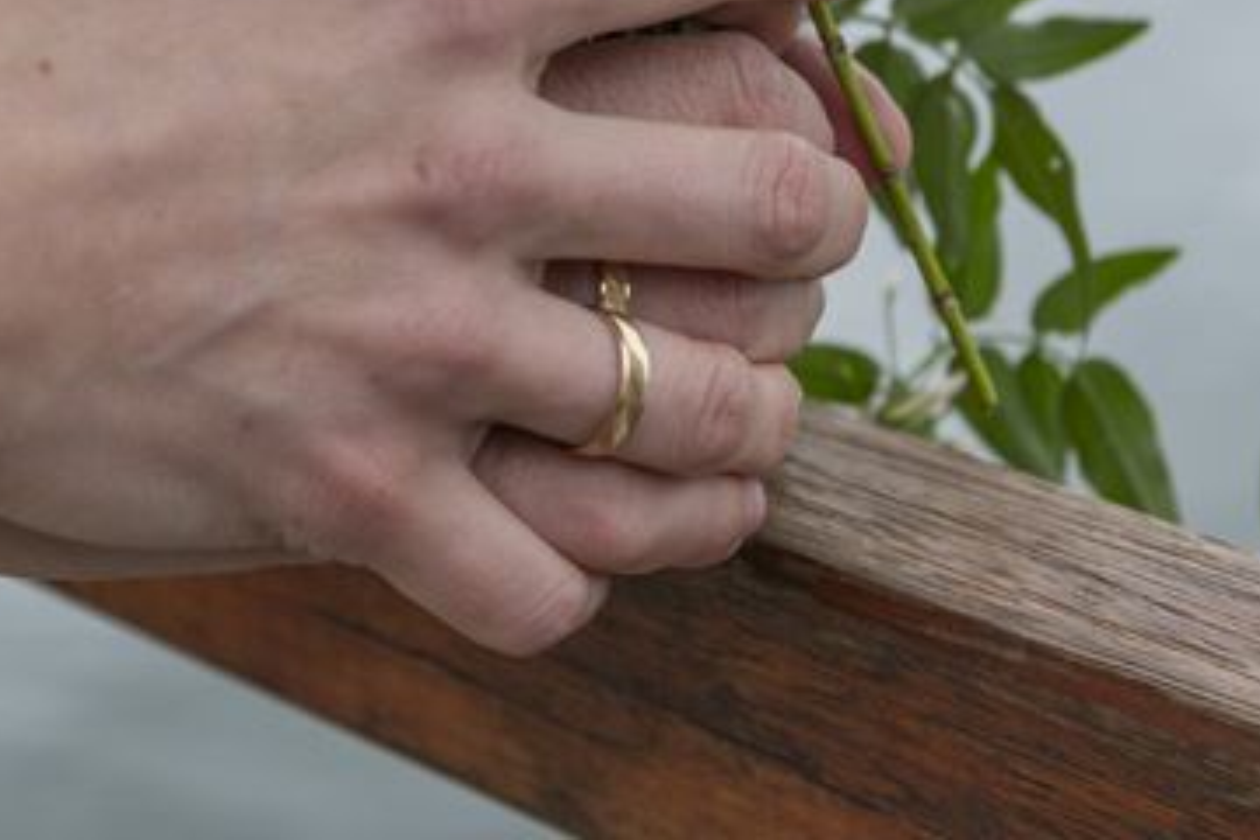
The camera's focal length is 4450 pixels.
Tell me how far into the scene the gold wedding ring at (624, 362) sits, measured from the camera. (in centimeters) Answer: 59.0
